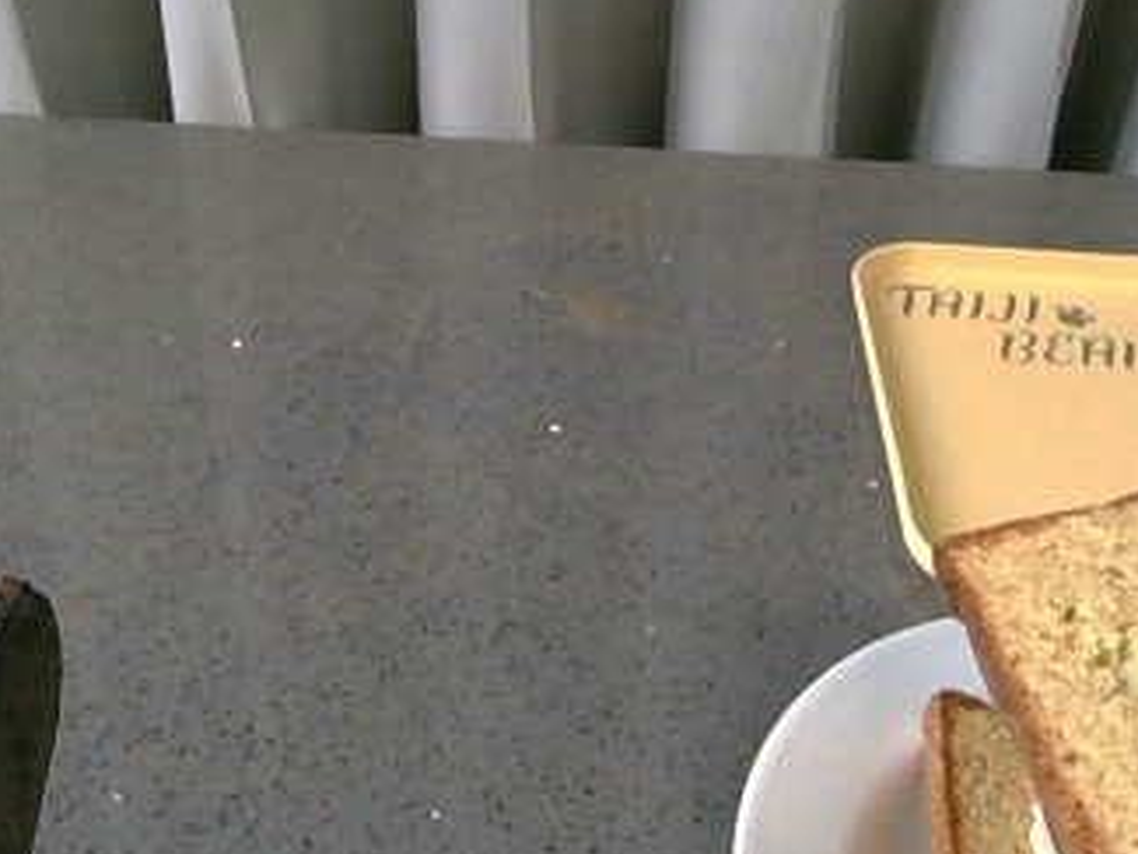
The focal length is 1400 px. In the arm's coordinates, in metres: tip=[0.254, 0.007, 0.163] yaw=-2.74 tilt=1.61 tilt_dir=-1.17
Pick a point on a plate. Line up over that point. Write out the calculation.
Plate: at (828, 841)
Where the gripper would land: below the picture
Gap right in the picture ~ 0.081 m
Gap up in the picture ~ 0.162 m
Picture right, in the arm's axes = (cos(yaw), sin(yaw)) = (cos(-2.74), sin(-2.74)) = (-0.920, -0.391)
Picture up, in the arm's axes = (-sin(yaw), cos(yaw)) = (0.391, -0.920)
Move = gap right * picture right + gap up * picture up = 0.081 * (-0.920, -0.391) + 0.162 * (0.391, -0.920) = (-0.011, -0.181) m
Target = tip + move = (0.254, 0.007) + (-0.011, -0.181) = (0.243, -0.174) m
Length of the move = sqrt((-0.011)**2 + (-0.181)**2) = 0.181 m
Lined up before moving (within 0.02 m)? 0.181 >= 0.02, so no
